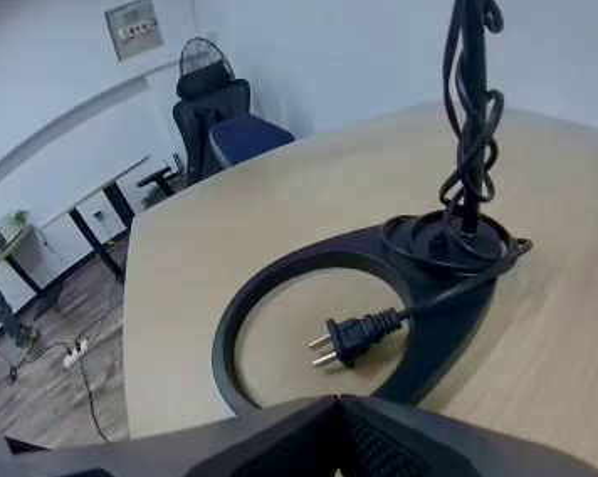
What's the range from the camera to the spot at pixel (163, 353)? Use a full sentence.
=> From the lens, the spot at pixel (163, 353) is about 18.6cm away.
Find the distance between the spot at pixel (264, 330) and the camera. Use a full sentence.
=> In this image, the depth of the spot at pixel (264, 330) is roughly 17.4cm.
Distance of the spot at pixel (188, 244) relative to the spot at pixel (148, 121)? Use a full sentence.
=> The direct distance between the spot at pixel (148, 121) and the spot at pixel (188, 244) works out to 280.2cm.
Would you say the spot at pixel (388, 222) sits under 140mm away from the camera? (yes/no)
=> No
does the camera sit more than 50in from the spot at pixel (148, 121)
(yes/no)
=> Yes
